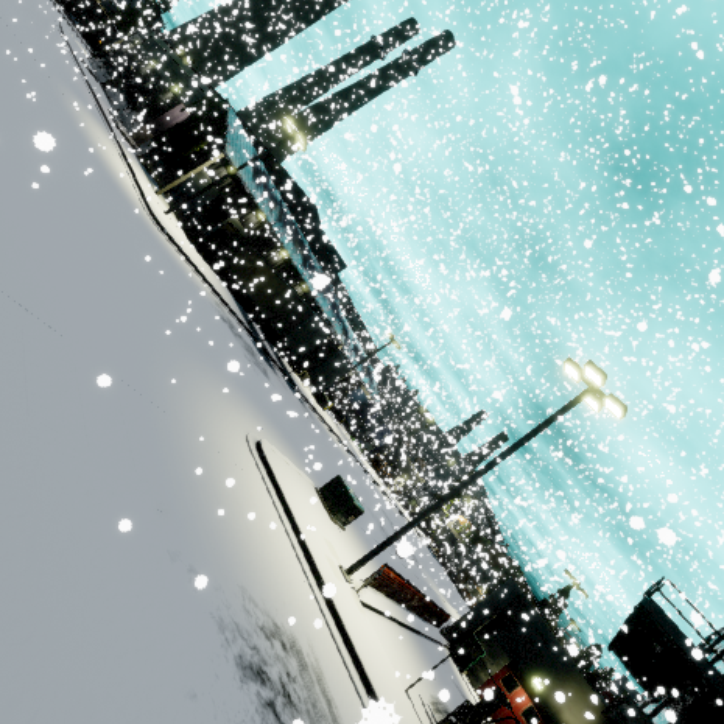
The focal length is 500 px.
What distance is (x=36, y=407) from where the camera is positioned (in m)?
6.78

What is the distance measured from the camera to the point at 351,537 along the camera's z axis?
20747 mm

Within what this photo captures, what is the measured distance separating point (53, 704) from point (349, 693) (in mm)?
7972

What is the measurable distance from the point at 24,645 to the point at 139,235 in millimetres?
18622

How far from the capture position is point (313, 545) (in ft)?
47.7

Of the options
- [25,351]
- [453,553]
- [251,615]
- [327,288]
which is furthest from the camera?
[453,553]

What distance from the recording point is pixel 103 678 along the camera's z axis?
5181mm

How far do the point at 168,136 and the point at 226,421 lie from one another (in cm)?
2980

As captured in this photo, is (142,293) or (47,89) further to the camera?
(47,89)

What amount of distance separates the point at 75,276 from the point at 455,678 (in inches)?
930

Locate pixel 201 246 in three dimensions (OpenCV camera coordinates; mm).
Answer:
(-13825, -10096, 42630)

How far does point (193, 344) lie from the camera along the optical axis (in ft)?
57.0

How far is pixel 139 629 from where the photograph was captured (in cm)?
608

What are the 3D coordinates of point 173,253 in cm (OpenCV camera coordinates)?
(-988, -582, 2601)

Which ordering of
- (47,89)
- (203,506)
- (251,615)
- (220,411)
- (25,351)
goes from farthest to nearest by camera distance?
(47,89)
(220,411)
(203,506)
(251,615)
(25,351)

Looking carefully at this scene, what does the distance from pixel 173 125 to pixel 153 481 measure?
1592 inches

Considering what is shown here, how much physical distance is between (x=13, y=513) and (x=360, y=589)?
11.9 metres

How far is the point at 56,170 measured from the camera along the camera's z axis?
14838 mm

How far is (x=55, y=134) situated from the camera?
1756 cm

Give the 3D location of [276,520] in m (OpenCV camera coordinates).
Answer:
(-2.26, 4.13, 13.71)

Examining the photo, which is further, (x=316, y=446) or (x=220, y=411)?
(x=316, y=446)

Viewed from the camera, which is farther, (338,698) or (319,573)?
(319,573)

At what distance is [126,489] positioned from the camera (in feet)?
25.1
